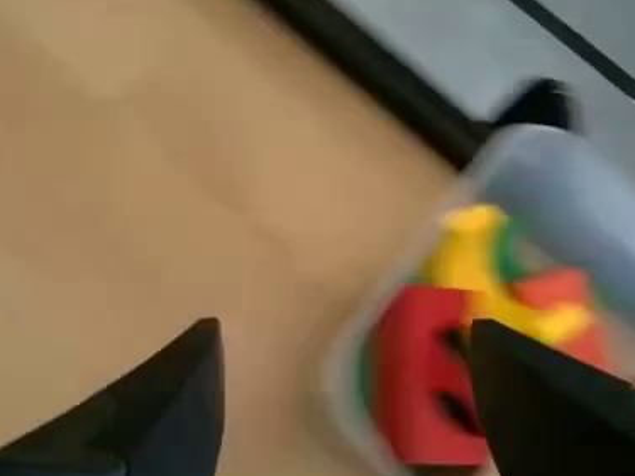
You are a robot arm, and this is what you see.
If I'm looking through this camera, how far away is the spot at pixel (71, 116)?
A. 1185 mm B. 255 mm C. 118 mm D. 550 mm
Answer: B
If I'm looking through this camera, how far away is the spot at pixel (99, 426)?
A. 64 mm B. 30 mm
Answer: A
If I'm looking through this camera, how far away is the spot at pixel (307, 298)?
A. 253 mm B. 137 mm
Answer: A
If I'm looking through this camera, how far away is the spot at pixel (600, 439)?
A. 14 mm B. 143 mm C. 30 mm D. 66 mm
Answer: D
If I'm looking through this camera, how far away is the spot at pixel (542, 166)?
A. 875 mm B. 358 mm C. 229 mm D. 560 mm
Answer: C
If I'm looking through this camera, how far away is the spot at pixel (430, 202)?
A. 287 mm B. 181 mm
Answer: A
